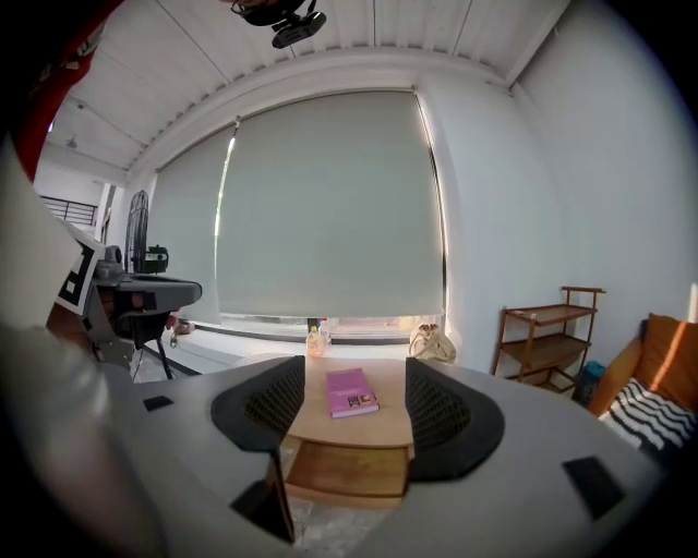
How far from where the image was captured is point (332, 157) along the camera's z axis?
104.2cm

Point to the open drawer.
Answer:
[350,472]

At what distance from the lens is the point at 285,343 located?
1149 millimetres

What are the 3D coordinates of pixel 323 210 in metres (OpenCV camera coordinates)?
(-0.192, -0.440, 1.053)

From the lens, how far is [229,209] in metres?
1.123

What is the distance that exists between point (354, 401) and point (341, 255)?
800mm

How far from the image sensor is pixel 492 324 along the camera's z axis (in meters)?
0.788

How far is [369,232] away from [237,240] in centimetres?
100.4

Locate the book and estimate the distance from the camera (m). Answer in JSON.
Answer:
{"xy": [352, 393], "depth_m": 0.524}

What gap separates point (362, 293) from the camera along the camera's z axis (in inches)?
41.12

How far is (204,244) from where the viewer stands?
3.786ft

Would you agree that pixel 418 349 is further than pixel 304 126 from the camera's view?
No

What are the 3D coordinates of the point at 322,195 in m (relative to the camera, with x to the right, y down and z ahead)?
(-0.203, -0.553, 1.052)

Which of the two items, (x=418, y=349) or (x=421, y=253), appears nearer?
(x=418, y=349)

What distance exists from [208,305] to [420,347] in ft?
5.481

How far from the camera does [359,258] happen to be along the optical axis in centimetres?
104.1

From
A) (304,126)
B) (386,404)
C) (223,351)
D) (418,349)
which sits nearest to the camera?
(386,404)

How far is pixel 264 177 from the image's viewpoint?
109.0 cm

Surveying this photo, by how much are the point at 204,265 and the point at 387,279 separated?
151.8 cm
